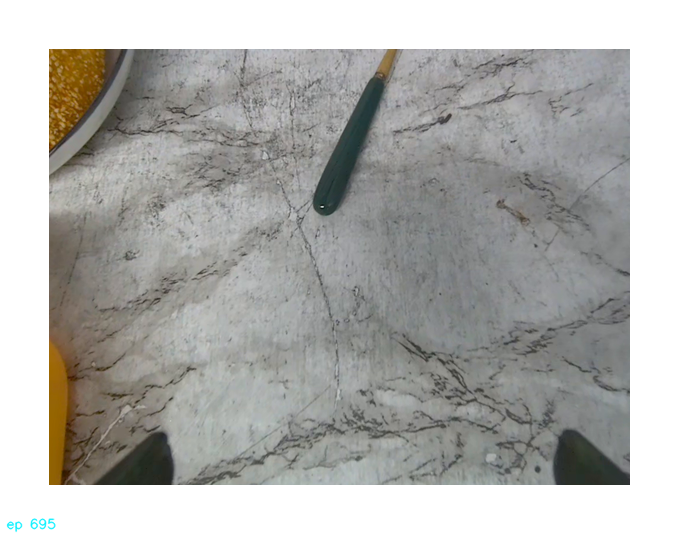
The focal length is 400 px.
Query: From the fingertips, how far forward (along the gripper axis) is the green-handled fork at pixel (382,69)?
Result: 19.5 cm
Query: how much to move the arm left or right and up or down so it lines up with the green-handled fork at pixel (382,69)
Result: right 0.9 cm, up 6.4 cm
